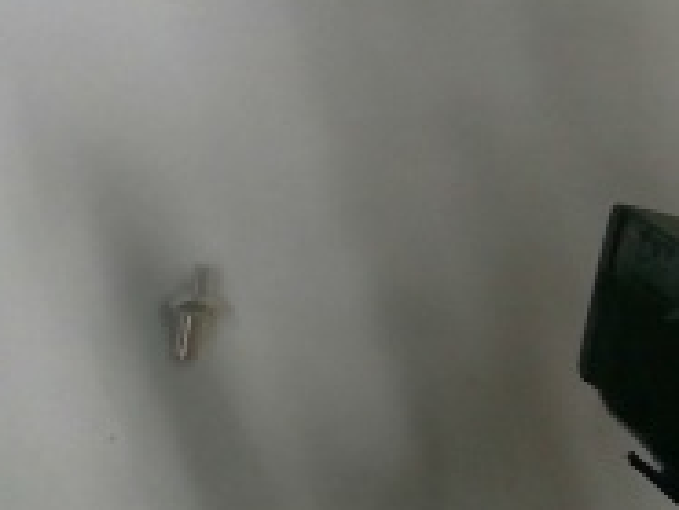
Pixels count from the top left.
Q: I want to know how far the surface at (122,93) is from the screw at (196,313).
A: 4.2 cm
B: 8.6 cm
C: 2.0 cm
A: A: 4.2 cm
Q: What depth would a depth sensor at the camera report for the surface at (122,93)?
A: 13.7 cm
B: 20.1 cm
C: 9.4 cm
D: 6.4 cm
A: A: 13.7 cm
Q: From where this photo was taken, how far away is the screw at (196,313)?
A: 27.4 cm
B: 14.3 cm
A: B: 14.3 cm
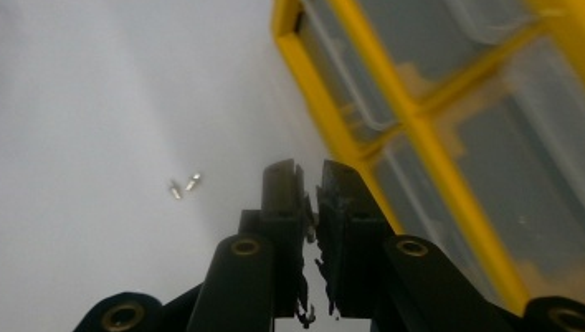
Q: I want to know how far the screws at (190,185) is from the surface at (476,28).
A: 38.6 cm
B: 22.6 cm
C: 65.8 cm
A: B: 22.6 cm
Q: What depth would a depth sensor at the camera report for the screws at (190,185)?
A: 28.9 cm
B: 63.5 cm
A: A: 28.9 cm
Q: From where this photo was taken, how far away is the surface at (336,278)?
A: 7.9 cm
B: 4.5 cm
A: A: 7.9 cm
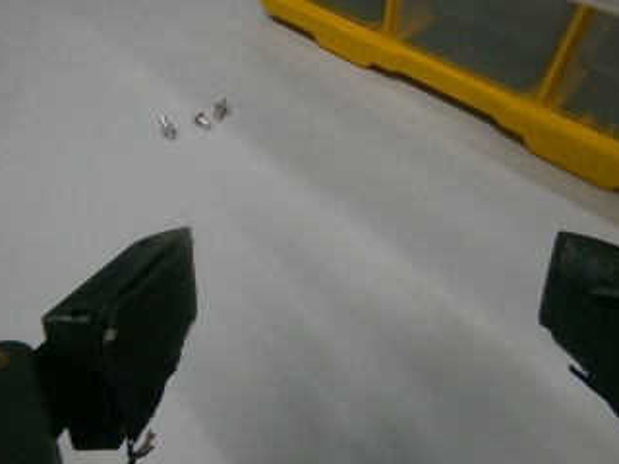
Q: I want to know how far the screws at (196,118) is from the surface at (583,275).
A: 53.7 cm
B: 26.7 cm
C: 108.0 cm
A: B: 26.7 cm
Q: What depth would a depth sensor at the camera report for the screws at (196,118)?
A: 29.4 cm
B: 7.7 cm
C: 18.8 cm
D: 12.0 cm
A: A: 29.4 cm
Q: From where this photo was taken, how far away is the surface at (478,403)?
A: 9.1 cm
B: 17.5 cm
A: B: 17.5 cm
